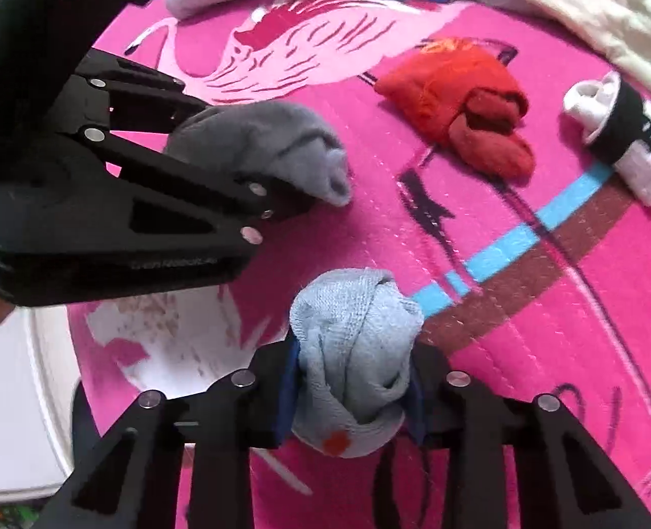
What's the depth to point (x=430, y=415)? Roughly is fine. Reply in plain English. The distance from the camera to point (x=430, y=415) is 3 in.
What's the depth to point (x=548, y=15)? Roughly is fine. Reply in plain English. The distance from the camera to point (x=548, y=15) is 6 in.
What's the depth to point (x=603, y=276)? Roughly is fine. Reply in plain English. The distance from the camera to point (x=603, y=276) is 4 in.
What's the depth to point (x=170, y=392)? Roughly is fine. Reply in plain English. The distance from the camera to point (x=170, y=392) is 6 in.
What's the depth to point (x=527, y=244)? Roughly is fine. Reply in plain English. The distance from the camera to point (x=527, y=244) is 5 in.
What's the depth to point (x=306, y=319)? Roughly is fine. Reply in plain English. The distance from the camera to point (x=306, y=319) is 4 in.
